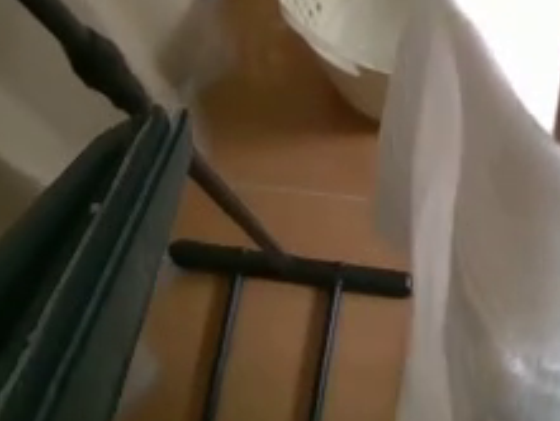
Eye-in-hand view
> So how far away from us is the spot at pixel [325, 282] in this picture? (in meters)
1.34
> So how far away from us is the spot at pixel [203, 107] in this picture? (in meters)
1.49
> So how far away from us is the spot at pixel [388, 290] in this picture? (in meters)
1.31
> So how far away from us is the spot at pixel [343, 374] in this picture? (in meters)
1.31
